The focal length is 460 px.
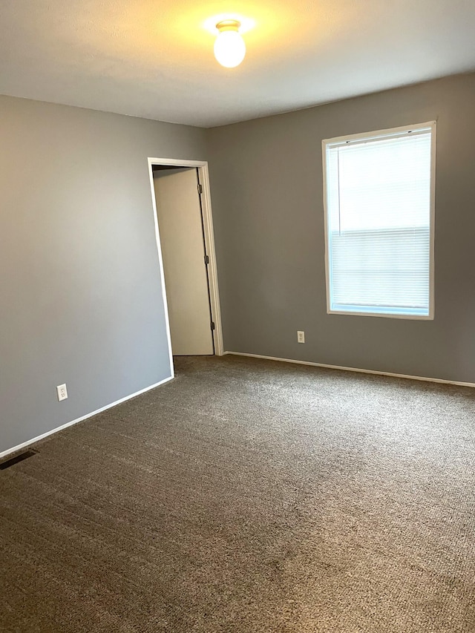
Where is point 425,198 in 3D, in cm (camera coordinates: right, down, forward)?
(150, -94, 368)

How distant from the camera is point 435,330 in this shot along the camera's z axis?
3812 millimetres

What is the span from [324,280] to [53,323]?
2.39 meters

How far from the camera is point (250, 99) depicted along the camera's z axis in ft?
11.9

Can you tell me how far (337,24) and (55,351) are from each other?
280 centimetres

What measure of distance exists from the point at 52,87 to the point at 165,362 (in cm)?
249

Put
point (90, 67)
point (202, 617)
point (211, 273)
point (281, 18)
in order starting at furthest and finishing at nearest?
1. point (211, 273)
2. point (90, 67)
3. point (281, 18)
4. point (202, 617)

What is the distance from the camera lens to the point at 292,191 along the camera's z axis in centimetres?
432

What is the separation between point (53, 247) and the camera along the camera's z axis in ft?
11.2

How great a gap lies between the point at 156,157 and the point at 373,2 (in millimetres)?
2546

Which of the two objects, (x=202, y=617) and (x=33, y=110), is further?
(x=33, y=110)

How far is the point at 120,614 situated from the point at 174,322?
3.66 m

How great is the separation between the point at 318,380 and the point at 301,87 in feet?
7.89

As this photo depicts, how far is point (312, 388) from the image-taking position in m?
3.99

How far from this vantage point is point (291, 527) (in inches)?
87.9

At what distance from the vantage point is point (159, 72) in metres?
2.82

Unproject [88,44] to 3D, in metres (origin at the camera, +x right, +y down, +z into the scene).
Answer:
(-0.75, -1.37, 2.31)

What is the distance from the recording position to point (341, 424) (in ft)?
10.8

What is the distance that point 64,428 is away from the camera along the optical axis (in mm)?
3564

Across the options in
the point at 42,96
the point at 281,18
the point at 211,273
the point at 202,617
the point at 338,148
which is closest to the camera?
the point at 202,617

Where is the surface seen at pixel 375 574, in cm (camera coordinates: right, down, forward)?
(57, 107, 191)

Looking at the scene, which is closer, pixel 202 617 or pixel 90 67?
pixel 202 617

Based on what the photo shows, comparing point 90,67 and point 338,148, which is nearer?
point 90,67
